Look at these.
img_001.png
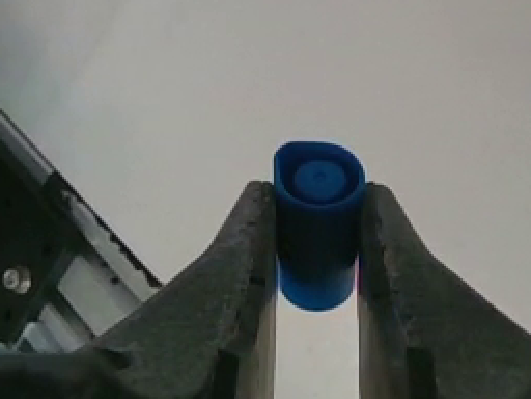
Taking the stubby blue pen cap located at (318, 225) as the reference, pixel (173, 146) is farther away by 251 mm.
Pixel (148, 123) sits 398 mm from the camera.
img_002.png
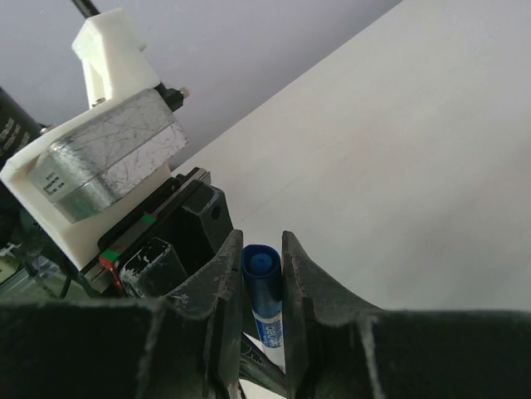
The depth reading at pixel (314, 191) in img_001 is 138 mm.
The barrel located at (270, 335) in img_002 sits 158 mm from the camera.
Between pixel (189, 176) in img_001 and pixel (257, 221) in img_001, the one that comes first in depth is pixel (257, 221) in img_001.
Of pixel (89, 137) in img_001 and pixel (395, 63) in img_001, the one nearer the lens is pixel (395, 63) in img_001.
